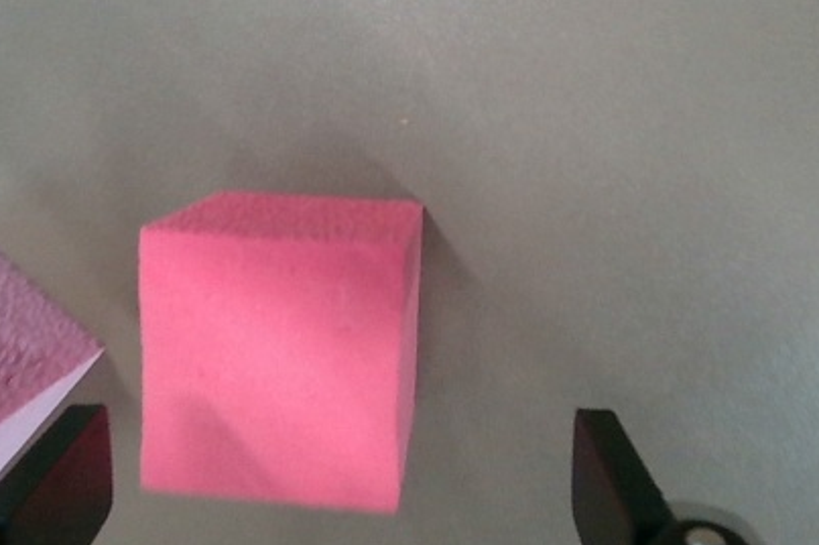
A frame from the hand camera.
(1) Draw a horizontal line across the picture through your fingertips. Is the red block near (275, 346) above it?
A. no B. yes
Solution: B
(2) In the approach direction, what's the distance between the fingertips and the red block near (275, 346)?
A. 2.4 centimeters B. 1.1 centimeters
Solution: B
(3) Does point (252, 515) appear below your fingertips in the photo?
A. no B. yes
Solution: B
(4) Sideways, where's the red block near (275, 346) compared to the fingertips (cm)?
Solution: Left by 1.5 centimeters.
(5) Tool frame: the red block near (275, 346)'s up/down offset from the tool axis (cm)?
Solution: Up by 1.9 centimeters.
